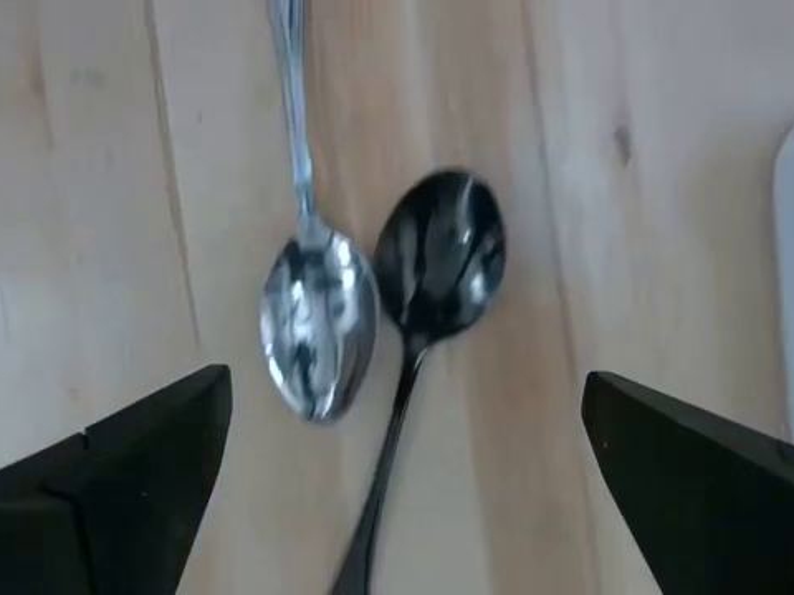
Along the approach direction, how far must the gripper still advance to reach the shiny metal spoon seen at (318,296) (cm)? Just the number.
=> 5.6
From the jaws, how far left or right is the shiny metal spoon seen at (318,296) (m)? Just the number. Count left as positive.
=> 0.024
